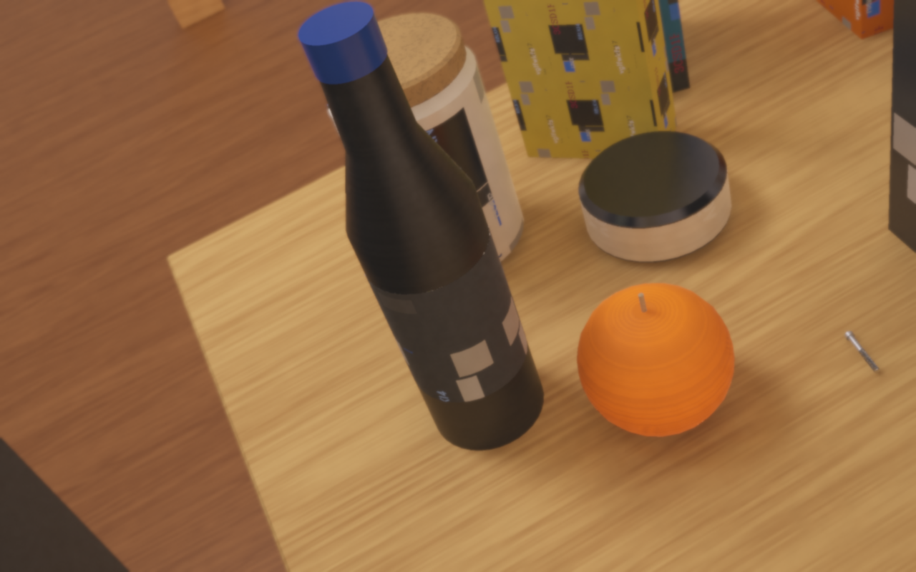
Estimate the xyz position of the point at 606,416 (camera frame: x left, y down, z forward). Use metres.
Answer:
(-0.070, 0.061, 0.465)

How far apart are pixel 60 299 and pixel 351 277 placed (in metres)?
1.352

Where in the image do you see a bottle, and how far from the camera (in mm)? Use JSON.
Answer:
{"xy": [423, 242], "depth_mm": 411}

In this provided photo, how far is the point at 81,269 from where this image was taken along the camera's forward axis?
1.866 meters

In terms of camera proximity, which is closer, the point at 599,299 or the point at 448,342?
the point at 448,342

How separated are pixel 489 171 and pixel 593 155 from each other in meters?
0.114

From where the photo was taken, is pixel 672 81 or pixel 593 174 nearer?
pixel 593 174

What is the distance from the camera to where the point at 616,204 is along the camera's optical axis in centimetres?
55.8

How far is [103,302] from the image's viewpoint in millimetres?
1772

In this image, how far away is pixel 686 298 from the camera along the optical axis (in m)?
0.456

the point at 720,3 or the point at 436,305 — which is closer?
the point at 436,305

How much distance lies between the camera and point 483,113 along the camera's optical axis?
545 millimetres

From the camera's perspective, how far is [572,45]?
59.0 centimetres

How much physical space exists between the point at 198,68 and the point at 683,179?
77.51 inches

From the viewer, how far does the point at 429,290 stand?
42.7 cm

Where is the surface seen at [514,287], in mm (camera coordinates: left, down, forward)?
(-33, 1, 584)

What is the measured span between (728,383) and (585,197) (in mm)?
159

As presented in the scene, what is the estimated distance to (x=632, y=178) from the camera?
1.870 feet
